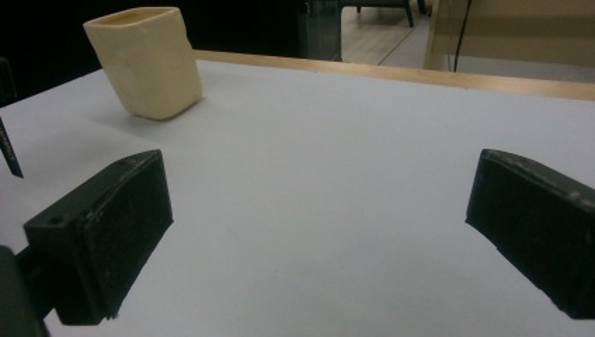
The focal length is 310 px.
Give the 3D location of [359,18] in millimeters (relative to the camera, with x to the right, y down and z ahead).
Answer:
(740, -1754, 3570)

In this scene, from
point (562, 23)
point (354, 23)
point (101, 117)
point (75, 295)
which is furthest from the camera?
point (354, 23)

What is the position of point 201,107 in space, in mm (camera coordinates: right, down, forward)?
(-123, -78, 393)

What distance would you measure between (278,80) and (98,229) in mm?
400

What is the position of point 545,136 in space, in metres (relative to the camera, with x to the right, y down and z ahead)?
(0.222, -0.028, 0.271)

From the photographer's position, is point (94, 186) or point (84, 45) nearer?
point (94, 186)

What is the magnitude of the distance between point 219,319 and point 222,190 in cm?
11.2

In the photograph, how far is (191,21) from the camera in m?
1.18

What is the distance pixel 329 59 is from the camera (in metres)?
2.01

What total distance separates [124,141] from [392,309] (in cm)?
32.2

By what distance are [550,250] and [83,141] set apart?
42.0cm

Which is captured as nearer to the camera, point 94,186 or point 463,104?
point 94,186

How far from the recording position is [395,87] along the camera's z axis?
38.3 cm

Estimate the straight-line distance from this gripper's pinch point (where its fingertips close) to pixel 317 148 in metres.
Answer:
0.18

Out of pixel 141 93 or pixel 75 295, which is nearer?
pixel 75 295

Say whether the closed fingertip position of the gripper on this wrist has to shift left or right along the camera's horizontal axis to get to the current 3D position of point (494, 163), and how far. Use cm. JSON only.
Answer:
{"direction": "right", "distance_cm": 4.4}

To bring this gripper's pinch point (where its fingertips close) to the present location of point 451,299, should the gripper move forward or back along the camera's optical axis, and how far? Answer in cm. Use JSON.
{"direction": "forward", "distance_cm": 5.4}

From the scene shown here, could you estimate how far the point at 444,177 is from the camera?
24.4 cm

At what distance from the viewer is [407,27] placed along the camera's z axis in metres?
3.14

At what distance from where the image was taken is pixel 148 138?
343mm

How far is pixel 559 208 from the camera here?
0.07 meters

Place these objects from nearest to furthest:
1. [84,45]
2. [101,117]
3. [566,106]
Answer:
[566,106] → [101,117] → [84,45]

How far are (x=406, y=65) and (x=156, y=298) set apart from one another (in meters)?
2.49

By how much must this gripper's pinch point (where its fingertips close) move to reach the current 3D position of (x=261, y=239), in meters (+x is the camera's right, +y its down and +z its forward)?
(-0.034, 0.043, 0.102)

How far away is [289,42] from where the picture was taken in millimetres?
1583

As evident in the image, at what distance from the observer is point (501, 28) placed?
129.6 centimetres

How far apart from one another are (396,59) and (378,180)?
8.152 feet
